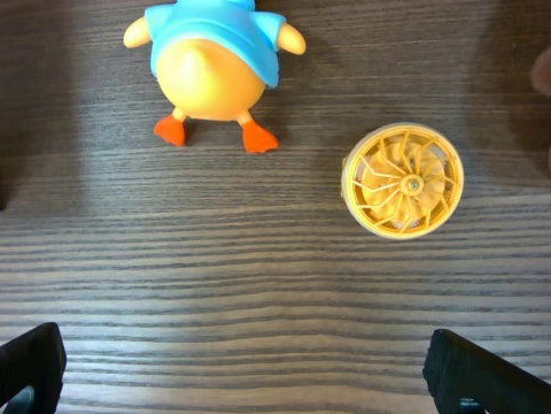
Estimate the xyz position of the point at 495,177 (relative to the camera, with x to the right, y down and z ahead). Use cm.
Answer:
(10.5, -1.4, 18.5)

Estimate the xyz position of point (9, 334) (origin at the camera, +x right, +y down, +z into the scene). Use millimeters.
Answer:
(-161, 77, 214)

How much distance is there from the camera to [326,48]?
0.18 meters

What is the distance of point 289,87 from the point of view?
7.26 inches

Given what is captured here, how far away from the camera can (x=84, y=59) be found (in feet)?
0.62

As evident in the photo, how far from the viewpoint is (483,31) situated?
0.18 m

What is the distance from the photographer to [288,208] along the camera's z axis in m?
0.19

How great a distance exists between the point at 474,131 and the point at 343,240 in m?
0.08

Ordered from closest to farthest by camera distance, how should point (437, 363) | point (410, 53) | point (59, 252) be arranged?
point (437, 363) → point (410, 53) → point (59, 252)

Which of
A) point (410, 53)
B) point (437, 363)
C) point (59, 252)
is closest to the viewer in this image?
point (437, 363)

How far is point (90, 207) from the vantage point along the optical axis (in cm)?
19.9

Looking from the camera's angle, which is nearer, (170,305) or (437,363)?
(437,363)

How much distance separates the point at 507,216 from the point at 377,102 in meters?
0.08

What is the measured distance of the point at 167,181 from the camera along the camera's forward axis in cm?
19.5

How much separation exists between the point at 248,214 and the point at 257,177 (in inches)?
0.78

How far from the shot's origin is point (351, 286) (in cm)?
19.7

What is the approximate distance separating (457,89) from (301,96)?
0.240 ft

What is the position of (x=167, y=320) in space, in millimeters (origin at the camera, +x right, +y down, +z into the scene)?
(-61, 64, 206)

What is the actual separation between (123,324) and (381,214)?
0.506 ft

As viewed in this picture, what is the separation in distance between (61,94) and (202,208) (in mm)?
97

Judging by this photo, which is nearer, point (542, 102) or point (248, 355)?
point (542, 102)

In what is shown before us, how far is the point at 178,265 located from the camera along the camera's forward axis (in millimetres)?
201

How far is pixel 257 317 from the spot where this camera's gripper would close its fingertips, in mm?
111

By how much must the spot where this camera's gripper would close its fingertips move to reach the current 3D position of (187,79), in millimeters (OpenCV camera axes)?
(-28, -84, 49)

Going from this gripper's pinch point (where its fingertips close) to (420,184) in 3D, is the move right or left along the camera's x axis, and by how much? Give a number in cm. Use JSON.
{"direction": "right", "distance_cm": 6.6}

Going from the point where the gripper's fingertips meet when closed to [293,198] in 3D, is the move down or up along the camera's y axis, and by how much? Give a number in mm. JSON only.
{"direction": "up", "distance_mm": 39}

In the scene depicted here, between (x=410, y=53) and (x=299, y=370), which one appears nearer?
(x=410, y=53)
